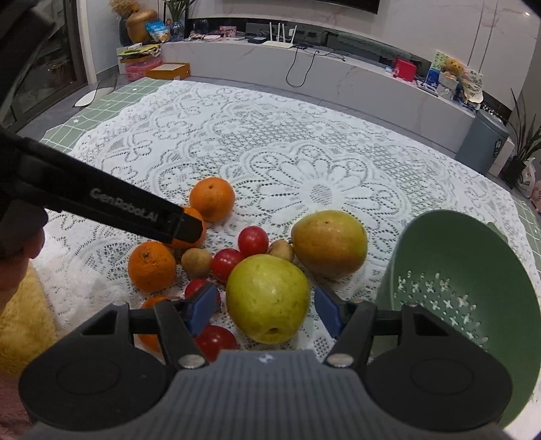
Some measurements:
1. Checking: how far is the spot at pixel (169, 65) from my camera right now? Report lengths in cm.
164.9
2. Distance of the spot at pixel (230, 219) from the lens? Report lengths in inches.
10.7
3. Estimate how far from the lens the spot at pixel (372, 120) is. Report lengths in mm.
1405
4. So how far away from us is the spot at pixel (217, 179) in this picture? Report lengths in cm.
25.7
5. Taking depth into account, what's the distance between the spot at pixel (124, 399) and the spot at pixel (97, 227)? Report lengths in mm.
273
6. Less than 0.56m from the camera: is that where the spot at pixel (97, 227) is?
yep
